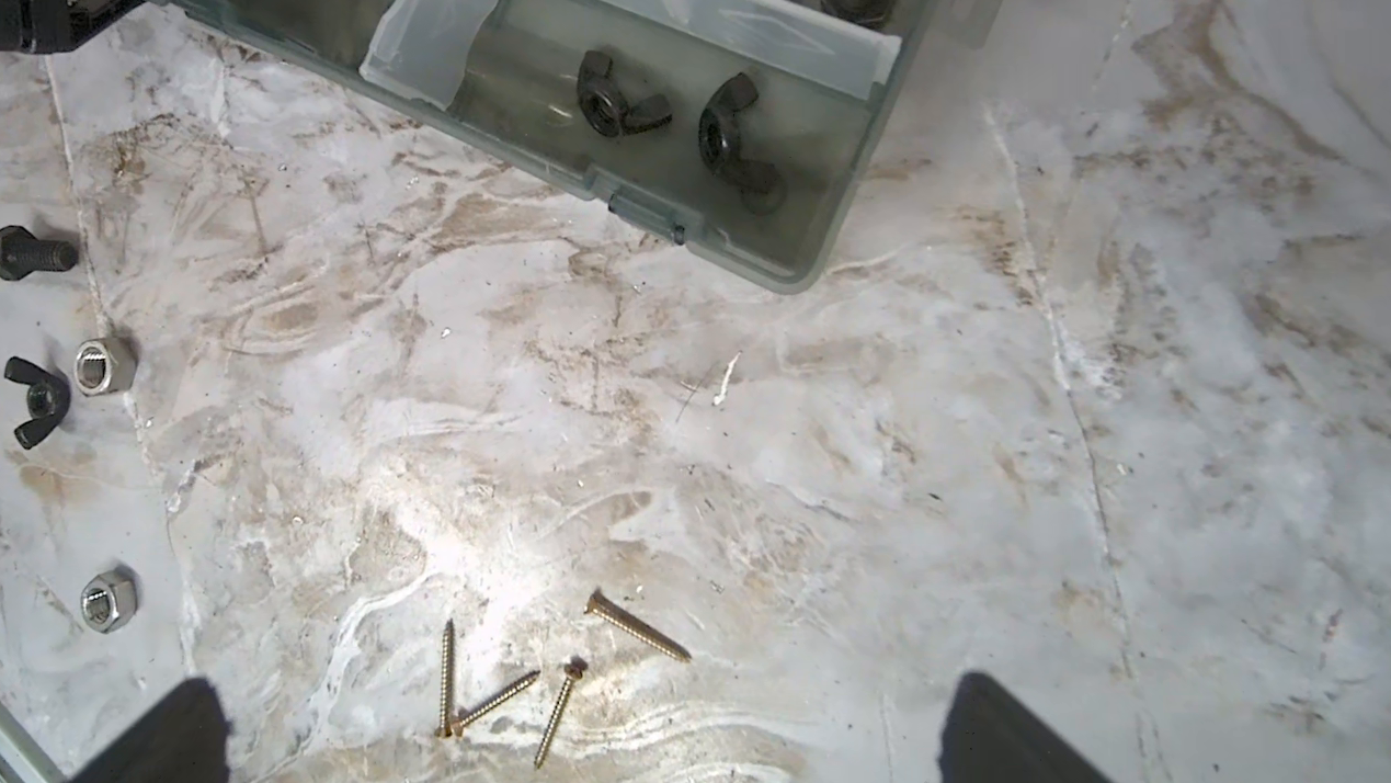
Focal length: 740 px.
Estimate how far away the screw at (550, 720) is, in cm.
26.2
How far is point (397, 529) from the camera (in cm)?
29.5
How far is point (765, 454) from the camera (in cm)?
25.4
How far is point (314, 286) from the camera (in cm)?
31.2
